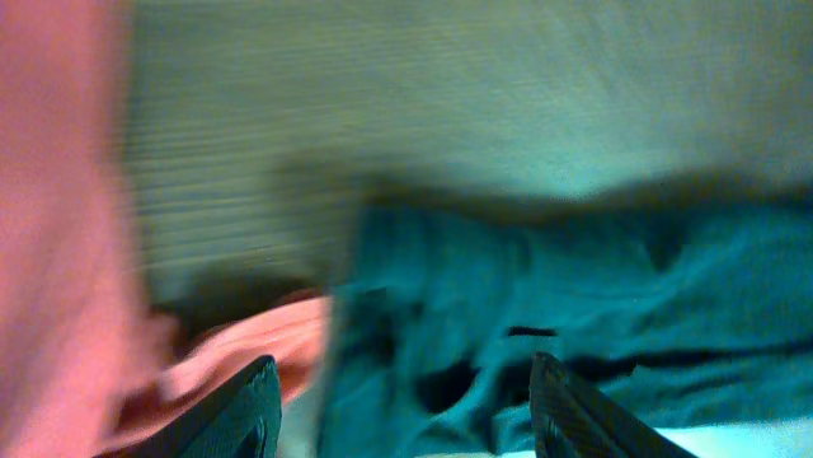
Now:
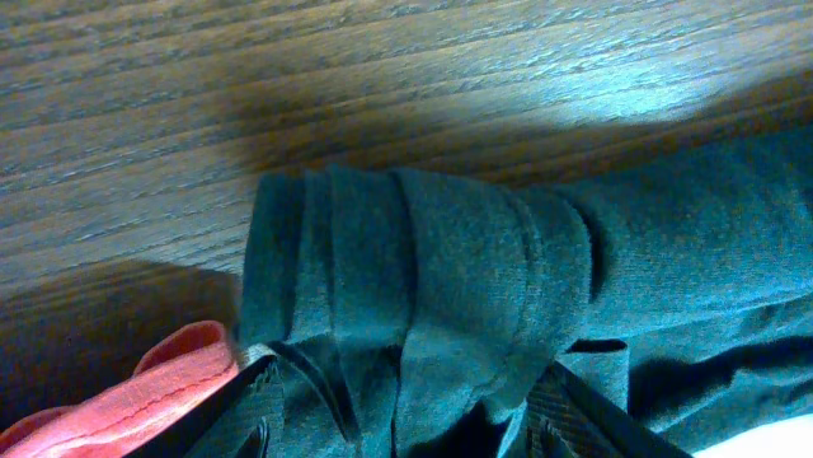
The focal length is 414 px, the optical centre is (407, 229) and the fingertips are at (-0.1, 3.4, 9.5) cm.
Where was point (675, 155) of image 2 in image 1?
[577, 218]
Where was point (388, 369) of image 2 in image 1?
[416, 317]
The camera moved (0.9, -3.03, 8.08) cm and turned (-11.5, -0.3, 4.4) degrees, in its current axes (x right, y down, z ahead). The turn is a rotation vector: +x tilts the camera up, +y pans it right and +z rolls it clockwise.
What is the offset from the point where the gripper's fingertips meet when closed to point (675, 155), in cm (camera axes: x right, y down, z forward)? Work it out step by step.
Same point in image 1: (577, 218)
Lens distortion: small
Corrected for the turn = (577, 218) rotated by (11.5, 0.3, -4.4) degrees = (580, 119)
Shift in x = 580 - 675 = -95 px
Pixels from centre = 580 - 407 = 173 px
Depth = (focal length · move right - pixels from centre · move ahead) / shift = (414 · 0.9 - 173 · 8.08) / (-95) = (372.6 - 1397.84) / (-95) = -1025.24 / (-95) = 10.8 cm
Right of the camera = (x - centre x) · depth / focal length = (675 - 407) · 10.8 / 414 = 7.0 cm
Down from the camera = (y - centre y) · depth / focal length = (155 - 229) · 10.8 / 414 = -1.9 cm
Offset = (right, down, depth) - fingertips = (7.0, -1.9, 10.8) - (-0.1, 3.4, 9.5) = (7.1, -5.3, 1.3) cm
Between the fingers? no
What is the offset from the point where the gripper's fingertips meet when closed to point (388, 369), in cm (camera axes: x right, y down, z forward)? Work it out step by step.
Same point in image 1: (416, 317)
Lens distortion: small
Corrected for the turn = (416, 317) rotated by (11.5, 0.3, -4.4) degrees = (421, 232)
Shift in y = 232 - 369 = -137 px
Pixels from centre = 232 - 229 = 3 px
Depth = (focal length · move down - pixels from centre · move ahead) / shift = (414 · (-3.03) - 3 · 8.08) / (-137) = (-1254.42 - 24.24) / (-137) = -1278.66 / (-137) = 9.3 cm
Right of the camera = (x - centre x) · depth / focal length = (388 - 407) · 9.3 / 414 = -0.4 cm
Down from the camera = (y - centre y) · depth / focal length = (369 - 229) · 9.3 / 414 = 3.1 cm
Offset = (right, down, depth) - fingertips = (-0.4, 3.1, 9.3) - (-0.1, 3.4, 9.5) = (-0.3, -0.3, -0.2) cm
Between the fingers? yes
